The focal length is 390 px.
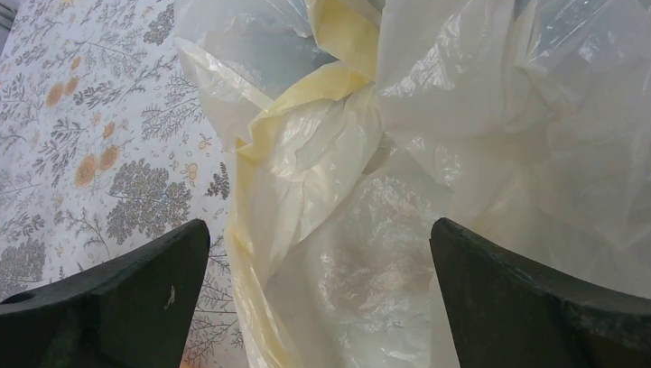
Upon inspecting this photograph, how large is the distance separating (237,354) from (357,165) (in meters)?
0.165

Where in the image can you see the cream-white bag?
(477, 95)

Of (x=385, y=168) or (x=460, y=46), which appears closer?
(x=460, y=46)

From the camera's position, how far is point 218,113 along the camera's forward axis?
26.9 cm

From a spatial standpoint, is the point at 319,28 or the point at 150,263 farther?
the point at 319,28

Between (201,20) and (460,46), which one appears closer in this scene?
(460,46)

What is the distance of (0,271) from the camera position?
47.9cm

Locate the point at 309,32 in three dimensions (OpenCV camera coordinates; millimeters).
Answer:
(-10, -97, 247)

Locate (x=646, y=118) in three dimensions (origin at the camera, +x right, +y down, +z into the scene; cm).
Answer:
(8.5, -1.7, 10.3)

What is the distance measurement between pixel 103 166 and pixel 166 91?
0.114 meters

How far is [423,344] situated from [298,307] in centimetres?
8.8

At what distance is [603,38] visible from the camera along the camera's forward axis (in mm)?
104

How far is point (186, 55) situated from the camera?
257 mm

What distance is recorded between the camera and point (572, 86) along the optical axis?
11.0 centimetres

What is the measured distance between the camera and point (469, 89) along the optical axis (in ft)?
0.396

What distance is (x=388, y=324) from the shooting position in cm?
24.2

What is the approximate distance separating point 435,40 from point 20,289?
1.753 feet

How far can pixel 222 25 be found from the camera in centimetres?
25.6
